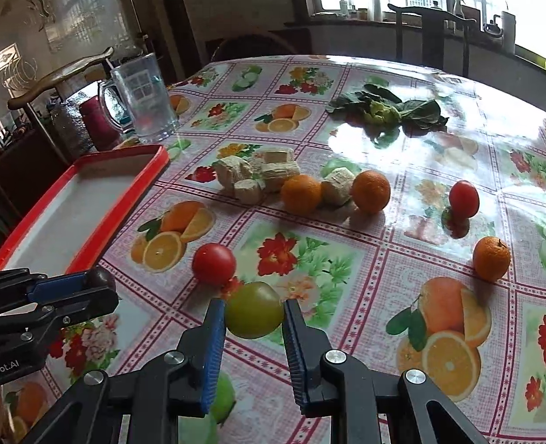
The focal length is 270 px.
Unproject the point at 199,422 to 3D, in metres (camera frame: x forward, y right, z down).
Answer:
(0.124, -0.042, 0.120)

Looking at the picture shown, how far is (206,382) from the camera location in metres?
0.07

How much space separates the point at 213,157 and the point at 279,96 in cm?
18.5

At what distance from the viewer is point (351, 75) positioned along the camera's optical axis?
423 mm

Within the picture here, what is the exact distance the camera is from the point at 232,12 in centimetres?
138.1

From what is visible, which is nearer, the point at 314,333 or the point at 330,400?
the point at 330,400

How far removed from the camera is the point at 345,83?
415 millimetres

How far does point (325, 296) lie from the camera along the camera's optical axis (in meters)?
0.18

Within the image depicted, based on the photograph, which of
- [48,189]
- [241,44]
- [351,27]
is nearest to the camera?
[48,189]

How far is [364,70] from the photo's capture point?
0.42 metres

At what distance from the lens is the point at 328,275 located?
19.2 centimetres

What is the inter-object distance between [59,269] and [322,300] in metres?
0.28

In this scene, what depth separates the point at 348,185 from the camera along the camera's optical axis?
0.23m

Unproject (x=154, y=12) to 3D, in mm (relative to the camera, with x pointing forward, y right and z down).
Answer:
(1170, -685, -1305)

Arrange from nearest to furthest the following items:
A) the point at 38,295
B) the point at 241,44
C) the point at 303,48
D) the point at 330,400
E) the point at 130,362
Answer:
1. the point at 330,400
2. the point at 38,295
3. the point at 130,362
4. the point at 303,48
5. the point at 241,44

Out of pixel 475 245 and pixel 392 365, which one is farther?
pixel 475 245

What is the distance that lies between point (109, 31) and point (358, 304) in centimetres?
189.0

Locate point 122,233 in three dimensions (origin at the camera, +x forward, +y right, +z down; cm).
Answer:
(25.9, -16.2, 1.1)

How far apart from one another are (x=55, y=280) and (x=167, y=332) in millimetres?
90

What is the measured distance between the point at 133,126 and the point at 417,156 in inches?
17.83

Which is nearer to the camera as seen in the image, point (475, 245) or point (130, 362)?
point (130, 362)

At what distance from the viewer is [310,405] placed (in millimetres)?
60

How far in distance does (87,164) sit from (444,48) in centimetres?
153.7
